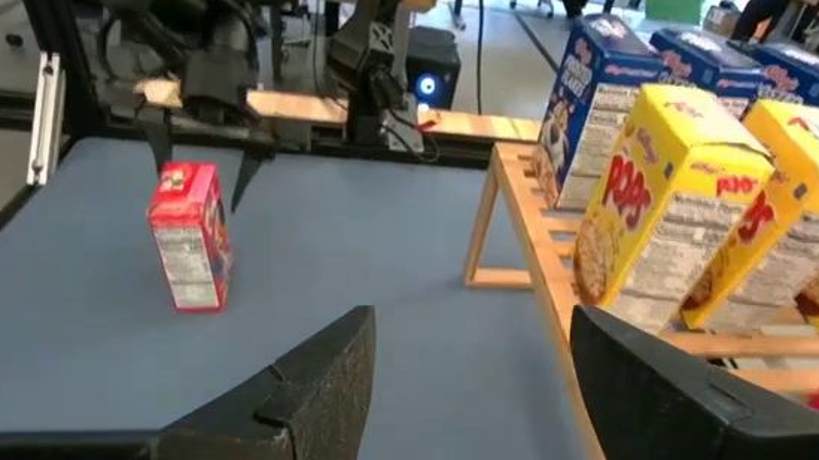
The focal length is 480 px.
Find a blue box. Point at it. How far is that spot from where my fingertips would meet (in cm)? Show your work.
Where the fingertips would meet: at (483, 332), depth ~ 10.9 cm
Blue box: at (612, 63), depth ~ 29.7 cm
Ahead = object depth - fingertip depth = 29.7 - 10.9 = 18.8 cm
Right of the fingertips ~ 9.8 cm
Down from the fingertips ~ -13.4 cm
Distance = sqrt(ahead**2 + right**2 + down**2) = sqrt(18.8**2 + 9.8**2 + (-13.4)**2) = 25.1 cm
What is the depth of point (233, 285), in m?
0.486
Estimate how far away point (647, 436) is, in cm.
7.7
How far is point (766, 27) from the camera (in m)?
3.366
